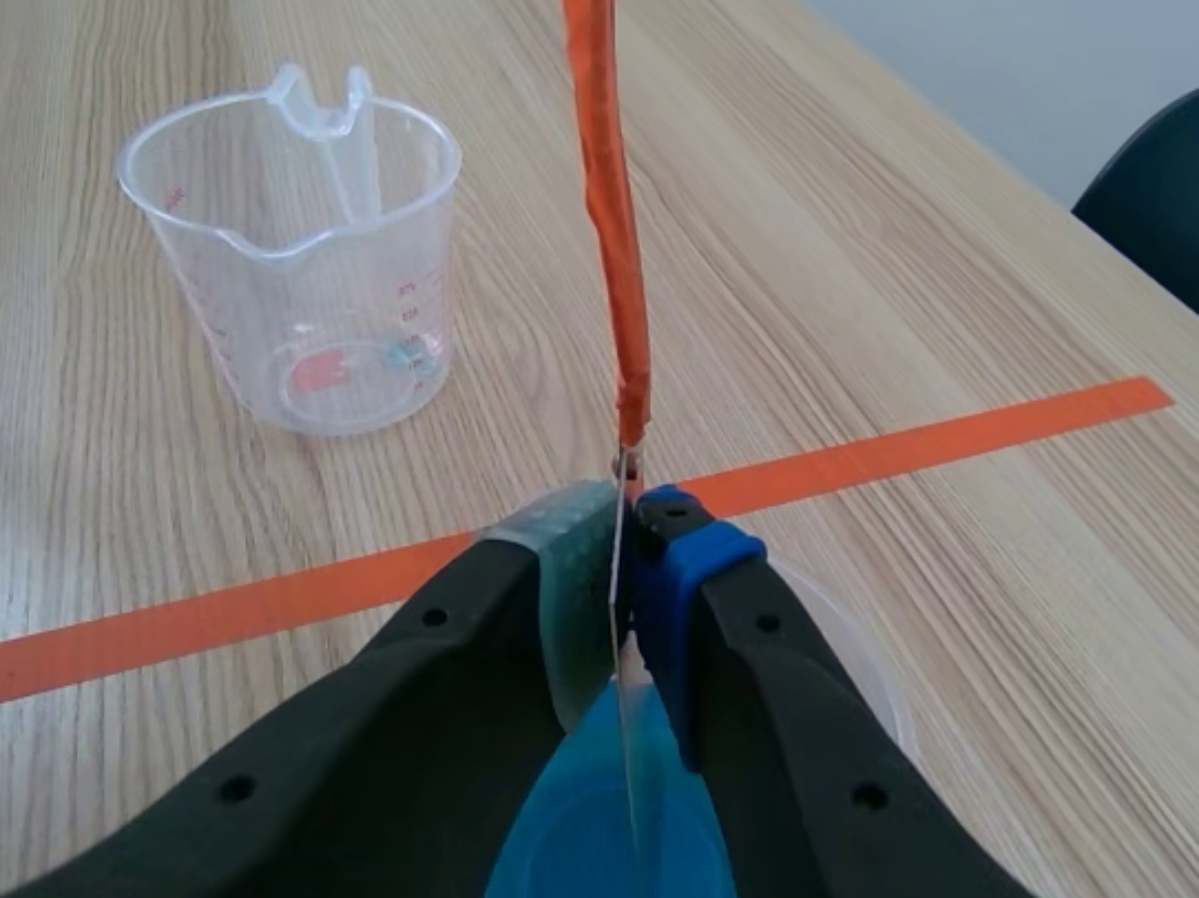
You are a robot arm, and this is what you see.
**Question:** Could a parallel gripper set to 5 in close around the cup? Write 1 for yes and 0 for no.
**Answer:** 1

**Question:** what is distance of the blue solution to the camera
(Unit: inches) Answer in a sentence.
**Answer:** The range from the camera to the blue solution is 8.1 in.

